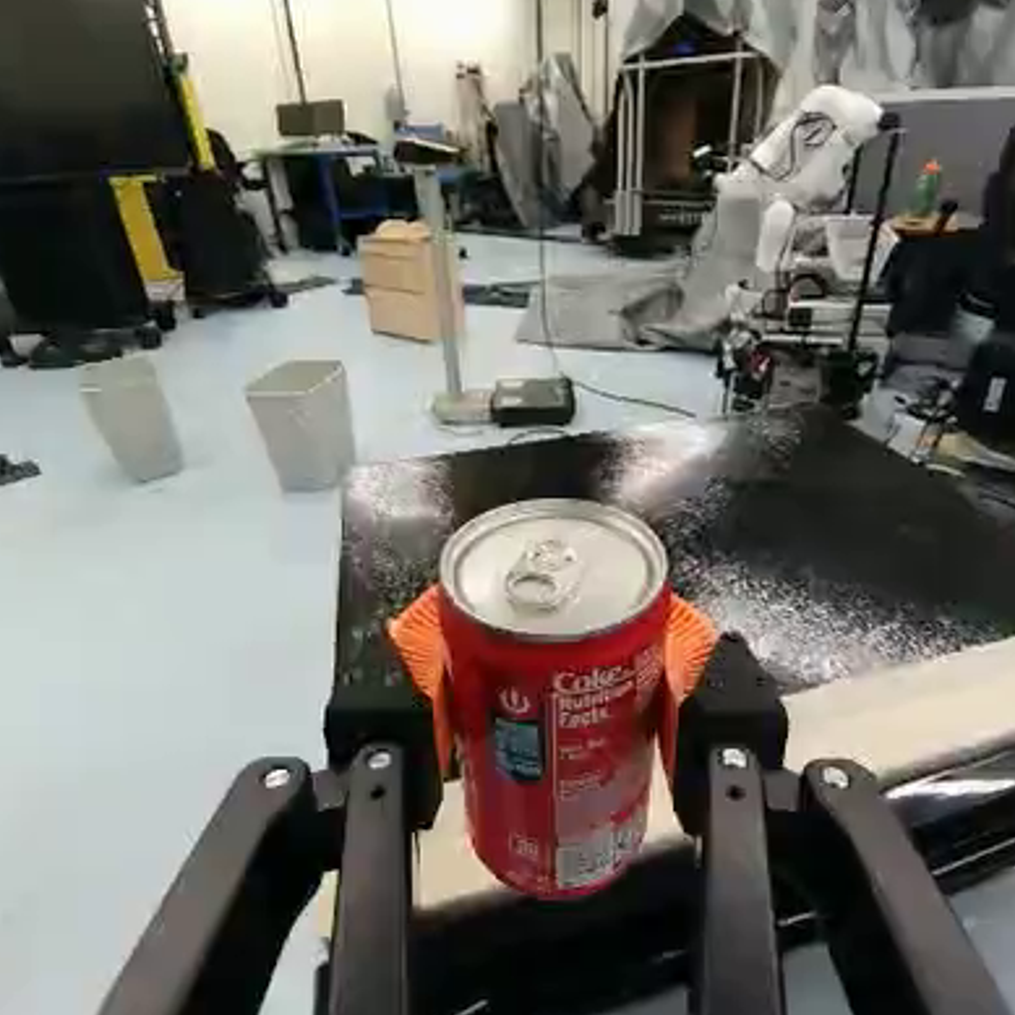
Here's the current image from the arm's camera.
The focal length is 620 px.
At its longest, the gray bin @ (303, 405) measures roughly 43 centimeters.
